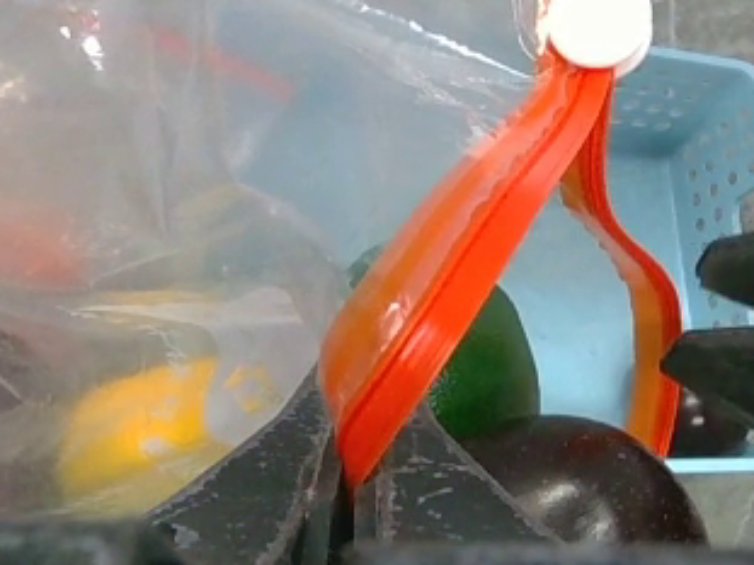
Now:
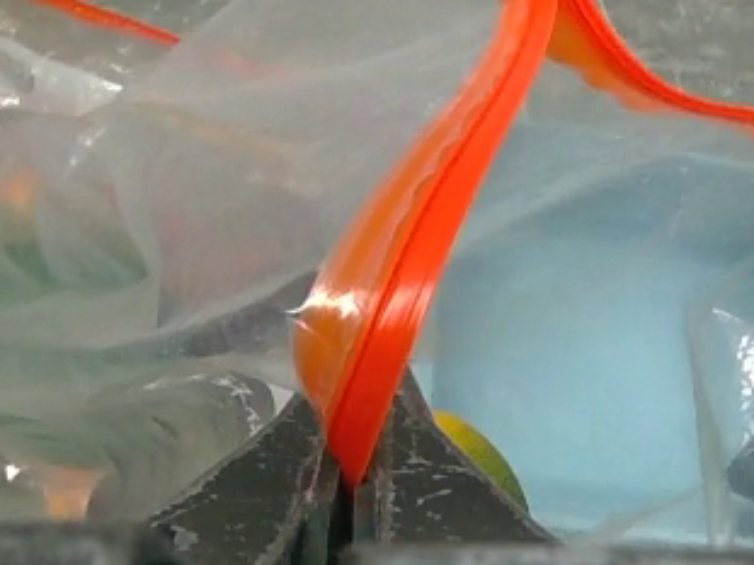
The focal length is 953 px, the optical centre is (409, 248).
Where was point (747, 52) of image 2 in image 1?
out of view
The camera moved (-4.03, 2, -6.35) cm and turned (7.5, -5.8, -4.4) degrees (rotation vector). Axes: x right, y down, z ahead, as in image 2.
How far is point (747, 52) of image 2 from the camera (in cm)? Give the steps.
In image 1: out of view, so can't triangulate
Depth ≈ 68.3 cm
